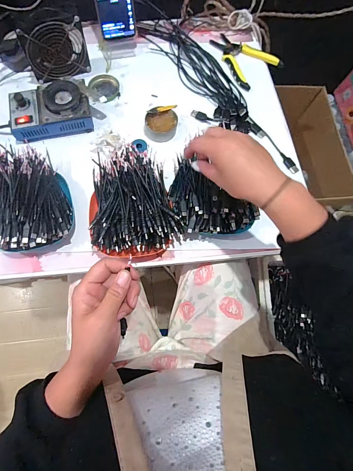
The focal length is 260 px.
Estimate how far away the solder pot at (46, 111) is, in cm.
50.8
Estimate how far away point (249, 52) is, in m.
0.583
